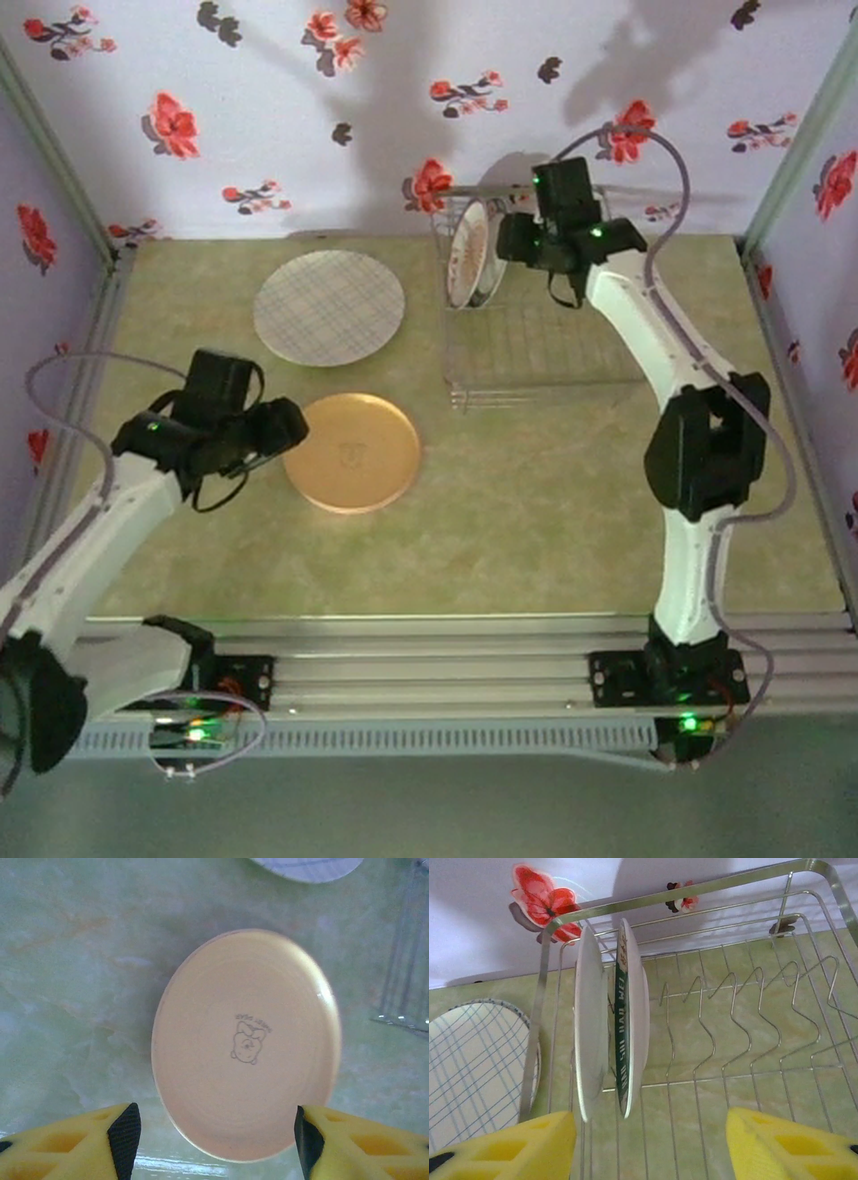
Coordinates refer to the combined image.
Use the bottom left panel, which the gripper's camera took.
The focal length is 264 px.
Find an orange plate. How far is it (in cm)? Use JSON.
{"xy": [246, 1042], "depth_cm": 25.9}
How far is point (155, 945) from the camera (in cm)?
22.8
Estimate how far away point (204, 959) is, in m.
0.22
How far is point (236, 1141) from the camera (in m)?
0.24
